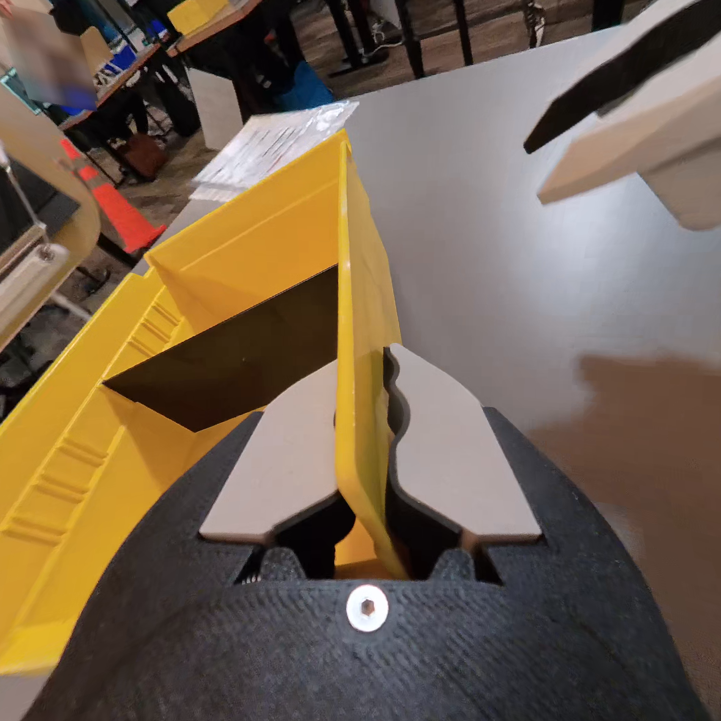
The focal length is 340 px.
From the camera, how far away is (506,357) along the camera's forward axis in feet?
0.732

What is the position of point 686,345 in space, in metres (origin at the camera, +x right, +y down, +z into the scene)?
(0.178, -0.007, 0.180)

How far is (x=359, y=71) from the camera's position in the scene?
107.46 inches

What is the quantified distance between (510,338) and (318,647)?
0.724 ft

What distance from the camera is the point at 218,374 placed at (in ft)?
0.785

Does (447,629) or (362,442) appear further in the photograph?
(362,442)

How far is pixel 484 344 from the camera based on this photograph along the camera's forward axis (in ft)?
0.774

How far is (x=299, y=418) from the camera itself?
92mm

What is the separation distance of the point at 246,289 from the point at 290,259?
5.6cm

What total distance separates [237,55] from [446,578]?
2751 mm

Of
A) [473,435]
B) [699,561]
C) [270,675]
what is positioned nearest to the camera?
[270,675]

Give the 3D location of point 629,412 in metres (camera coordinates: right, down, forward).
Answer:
(0.144, 0.029, 0.176)

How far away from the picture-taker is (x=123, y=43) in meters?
3.527

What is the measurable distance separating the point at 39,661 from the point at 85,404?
136 mm

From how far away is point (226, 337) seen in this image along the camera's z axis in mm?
217

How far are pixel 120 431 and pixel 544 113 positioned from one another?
0.306m

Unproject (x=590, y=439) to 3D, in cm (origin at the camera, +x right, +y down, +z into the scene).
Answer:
(12.4, 4.3, 17.7)

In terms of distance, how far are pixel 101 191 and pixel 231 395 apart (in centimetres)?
301.0

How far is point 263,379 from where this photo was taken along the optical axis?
245mm

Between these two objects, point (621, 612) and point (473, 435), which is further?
point (473, 435)

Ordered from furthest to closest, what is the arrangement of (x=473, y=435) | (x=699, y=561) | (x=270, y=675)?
(x=699, y=561)
(x=473, y=435)
(x=270, y=675)

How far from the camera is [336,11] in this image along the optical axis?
2.484 metres
